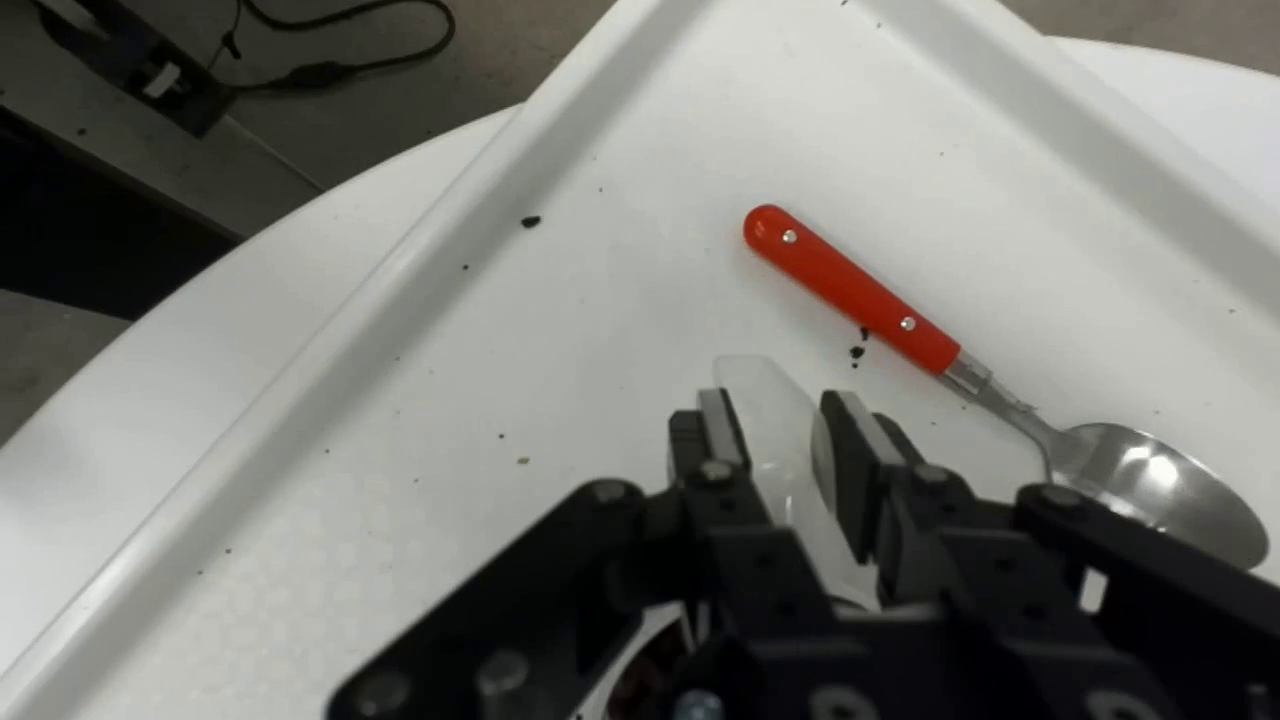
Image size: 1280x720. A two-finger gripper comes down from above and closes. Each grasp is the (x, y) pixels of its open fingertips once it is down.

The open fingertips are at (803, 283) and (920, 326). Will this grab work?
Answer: No

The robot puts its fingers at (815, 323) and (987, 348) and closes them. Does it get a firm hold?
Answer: No

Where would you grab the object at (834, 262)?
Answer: [[845, 356], [907, 272]]

